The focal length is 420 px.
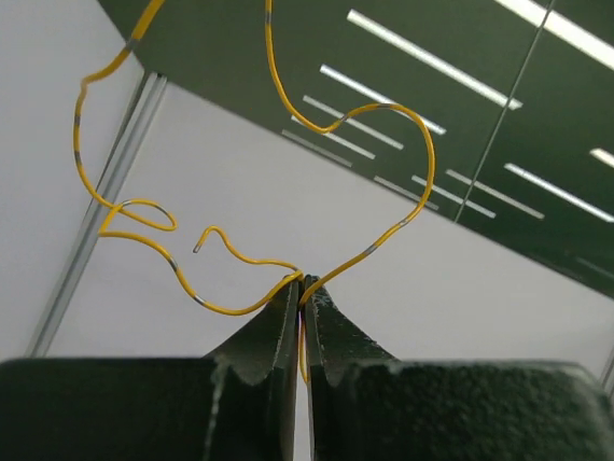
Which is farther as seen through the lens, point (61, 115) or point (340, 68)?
point (340, 68)

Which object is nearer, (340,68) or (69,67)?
(69,67)

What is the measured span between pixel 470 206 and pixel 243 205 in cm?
157.4

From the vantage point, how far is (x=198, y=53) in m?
1.840

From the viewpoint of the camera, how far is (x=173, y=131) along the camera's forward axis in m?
0.842

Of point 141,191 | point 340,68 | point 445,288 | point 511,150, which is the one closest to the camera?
point 141,191

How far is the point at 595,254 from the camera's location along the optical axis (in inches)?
86.21

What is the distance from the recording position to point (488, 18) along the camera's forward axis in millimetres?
1891

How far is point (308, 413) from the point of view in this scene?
4.8cm

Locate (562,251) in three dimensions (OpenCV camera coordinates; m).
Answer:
(1.330, 0.109, 2.179)

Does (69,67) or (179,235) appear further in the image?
(179,235)

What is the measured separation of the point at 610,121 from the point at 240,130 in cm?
199.4

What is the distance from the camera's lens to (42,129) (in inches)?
23.42

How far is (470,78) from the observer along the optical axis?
6.328 ft

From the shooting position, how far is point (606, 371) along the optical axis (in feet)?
3.127

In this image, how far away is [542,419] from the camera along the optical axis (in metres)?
0.031

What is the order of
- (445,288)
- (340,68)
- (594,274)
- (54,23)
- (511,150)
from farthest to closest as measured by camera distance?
(594,274), (511,150), (340,68), (445,288), (54,23)

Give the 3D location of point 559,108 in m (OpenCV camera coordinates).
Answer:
(1.198, -0.579, 1.992)

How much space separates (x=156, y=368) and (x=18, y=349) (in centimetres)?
86.9

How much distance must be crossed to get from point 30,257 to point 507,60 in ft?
6.652

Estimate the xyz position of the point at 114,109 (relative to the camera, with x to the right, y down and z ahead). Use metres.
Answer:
(-0.361, -0.227, 0.790)

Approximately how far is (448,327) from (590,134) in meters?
1.693

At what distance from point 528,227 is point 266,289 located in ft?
5.797
